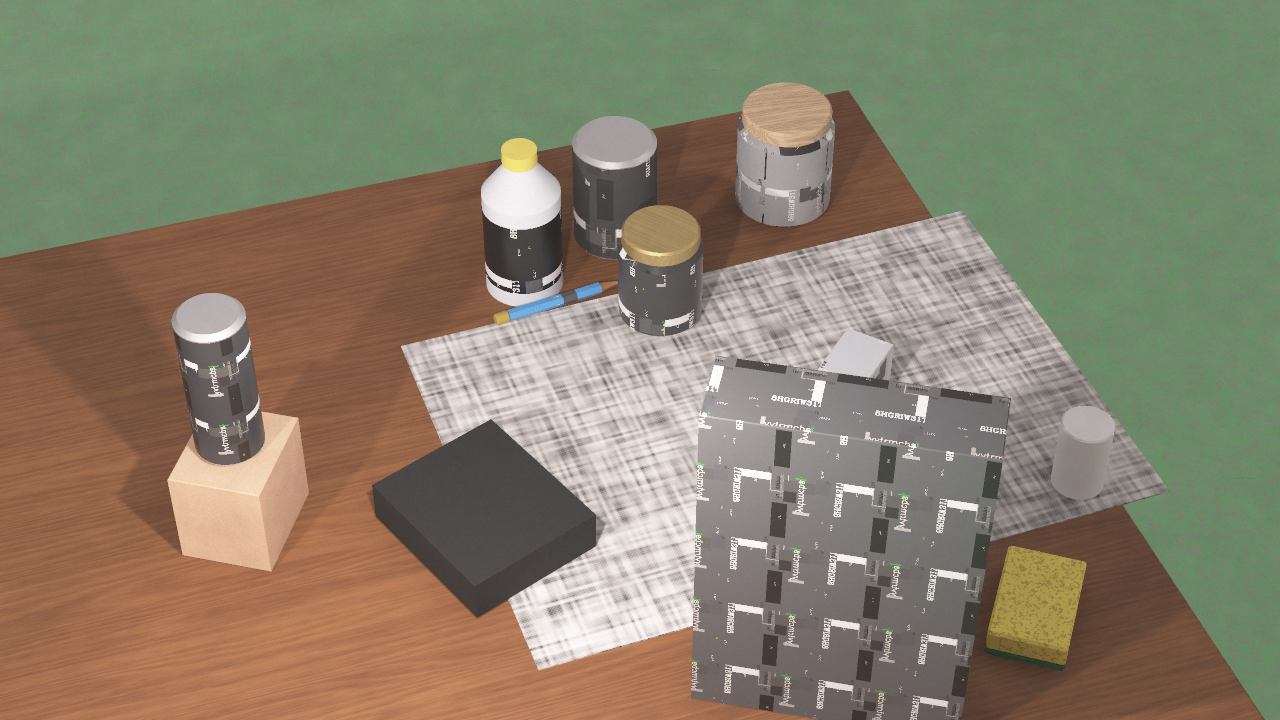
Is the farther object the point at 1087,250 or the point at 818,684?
the point at 1087,250

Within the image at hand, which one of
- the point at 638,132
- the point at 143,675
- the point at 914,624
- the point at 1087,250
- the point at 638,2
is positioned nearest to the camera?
the point at 914,624

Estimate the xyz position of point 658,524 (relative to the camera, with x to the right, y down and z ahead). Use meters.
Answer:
(0.015, 0.129, 1.766)

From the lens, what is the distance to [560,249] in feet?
6.372

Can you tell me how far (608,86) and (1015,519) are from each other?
1962 mm

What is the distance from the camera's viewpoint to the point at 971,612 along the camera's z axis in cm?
151.7

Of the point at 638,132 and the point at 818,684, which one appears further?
the point at 638,132

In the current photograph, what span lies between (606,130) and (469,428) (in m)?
0.301

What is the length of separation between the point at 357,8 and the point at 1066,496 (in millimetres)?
2260

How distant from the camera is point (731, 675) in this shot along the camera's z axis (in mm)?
1615

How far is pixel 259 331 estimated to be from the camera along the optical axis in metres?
1.931

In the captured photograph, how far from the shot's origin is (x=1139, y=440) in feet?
9.955

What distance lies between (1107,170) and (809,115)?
158.9 cm

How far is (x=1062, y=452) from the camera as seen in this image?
1764mm

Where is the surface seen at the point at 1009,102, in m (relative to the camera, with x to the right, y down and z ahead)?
(0.589, -0.411, 3.588)

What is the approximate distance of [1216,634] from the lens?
109.74 inches

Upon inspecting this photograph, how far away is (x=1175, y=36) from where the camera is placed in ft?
12.210
